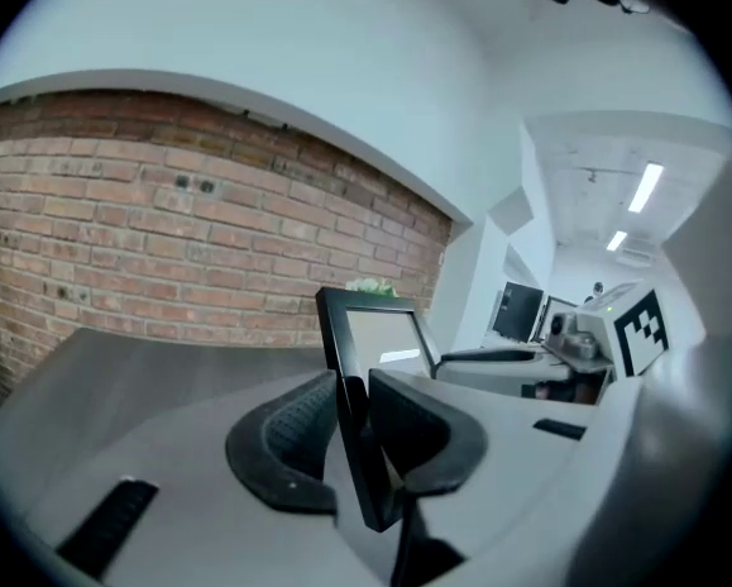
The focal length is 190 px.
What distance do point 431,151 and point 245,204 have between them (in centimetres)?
67.6

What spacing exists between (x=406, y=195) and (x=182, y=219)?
80.9cm

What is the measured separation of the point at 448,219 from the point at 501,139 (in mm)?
534

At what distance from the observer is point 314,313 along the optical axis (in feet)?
2.155

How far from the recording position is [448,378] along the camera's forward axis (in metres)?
0.135

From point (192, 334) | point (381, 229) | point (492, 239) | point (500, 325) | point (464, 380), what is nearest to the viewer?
point (464, 380)

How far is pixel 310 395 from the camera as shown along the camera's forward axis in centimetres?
8.9

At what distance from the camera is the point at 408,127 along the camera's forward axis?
51.5cm

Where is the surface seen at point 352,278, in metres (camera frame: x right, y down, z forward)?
(-0.052, -0.055, 0.714)

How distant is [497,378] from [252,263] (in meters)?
0.591

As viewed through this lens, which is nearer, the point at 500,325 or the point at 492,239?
the point at 492,239

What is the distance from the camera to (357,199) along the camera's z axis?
2.089 feet

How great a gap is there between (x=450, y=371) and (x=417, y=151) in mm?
713

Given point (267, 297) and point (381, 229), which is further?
point (381, 229)

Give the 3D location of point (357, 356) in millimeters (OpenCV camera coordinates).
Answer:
(-6, 41, 122)

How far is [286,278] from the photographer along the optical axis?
571 mm

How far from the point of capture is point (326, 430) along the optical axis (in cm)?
10.0

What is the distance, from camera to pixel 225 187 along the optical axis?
399 mm

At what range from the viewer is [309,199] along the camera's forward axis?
54.3 centimetres

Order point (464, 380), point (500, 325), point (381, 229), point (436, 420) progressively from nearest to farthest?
point (436, 420) → point (464, 380) → point (381, 229) → point (500, 325)

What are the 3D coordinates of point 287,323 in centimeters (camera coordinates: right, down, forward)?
(-26.3, 10.2, 60.9)

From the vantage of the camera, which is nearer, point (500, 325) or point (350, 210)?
point (350, 210)

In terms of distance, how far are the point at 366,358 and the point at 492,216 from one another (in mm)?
1103
